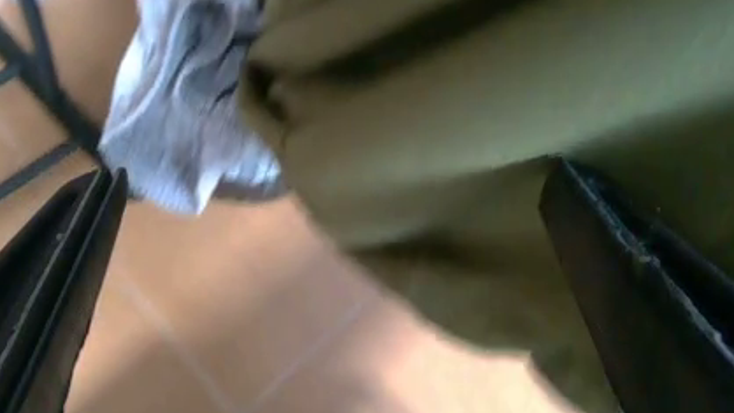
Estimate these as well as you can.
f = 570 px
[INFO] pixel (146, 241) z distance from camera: 778 mm
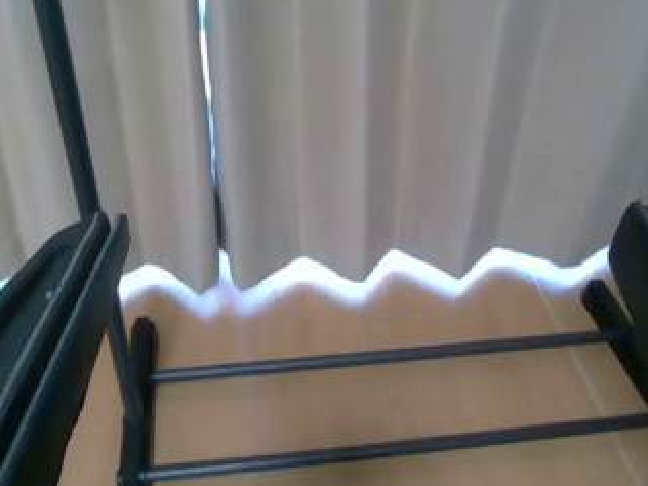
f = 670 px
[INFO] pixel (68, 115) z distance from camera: 599 mm
